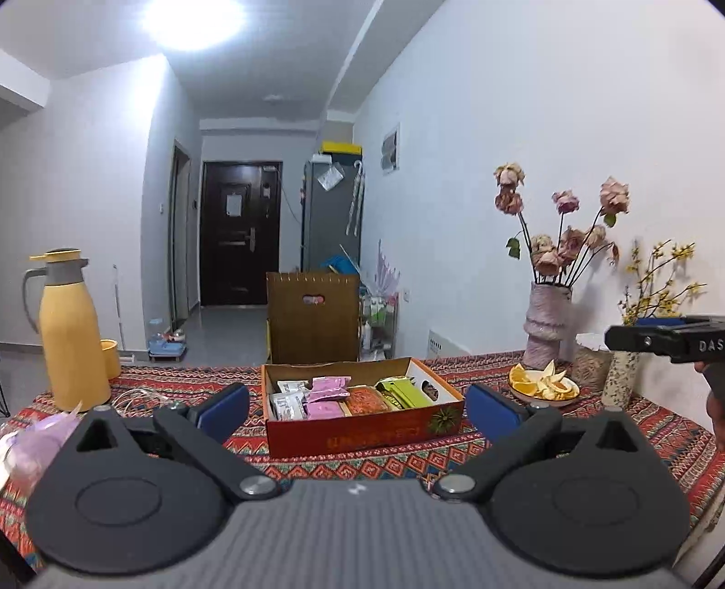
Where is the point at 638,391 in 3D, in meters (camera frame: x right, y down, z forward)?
(0.707, 0.241, 0.634)

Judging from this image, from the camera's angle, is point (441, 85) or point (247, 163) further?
point (247, 163)

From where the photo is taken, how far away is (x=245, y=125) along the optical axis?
4.158 metres

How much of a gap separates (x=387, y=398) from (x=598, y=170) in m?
0.833

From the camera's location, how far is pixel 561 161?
888 millimetres

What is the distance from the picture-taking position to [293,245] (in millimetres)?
4889

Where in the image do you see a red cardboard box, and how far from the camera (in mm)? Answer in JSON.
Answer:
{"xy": [361, 436], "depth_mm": 494}

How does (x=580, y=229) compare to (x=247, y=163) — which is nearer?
(x=580, y=229)

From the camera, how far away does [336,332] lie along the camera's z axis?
1444 mm

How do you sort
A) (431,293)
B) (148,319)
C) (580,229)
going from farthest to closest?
(148,319), (431,293), (580,229)

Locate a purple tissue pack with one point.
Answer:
[45,436]

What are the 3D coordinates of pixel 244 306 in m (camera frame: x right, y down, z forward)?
(-1.719, 0.171, 4.785)

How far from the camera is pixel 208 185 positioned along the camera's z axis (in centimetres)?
438.1

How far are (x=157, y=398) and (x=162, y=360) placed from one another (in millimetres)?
2372

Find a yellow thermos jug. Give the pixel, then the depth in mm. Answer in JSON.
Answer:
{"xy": [71, 335], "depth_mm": 458}

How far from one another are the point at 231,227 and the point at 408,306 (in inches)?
134.16

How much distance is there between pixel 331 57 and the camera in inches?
100.96

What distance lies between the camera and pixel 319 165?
3.104 meters

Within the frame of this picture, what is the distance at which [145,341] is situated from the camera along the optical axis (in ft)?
8.206

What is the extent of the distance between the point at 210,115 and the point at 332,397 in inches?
183.83
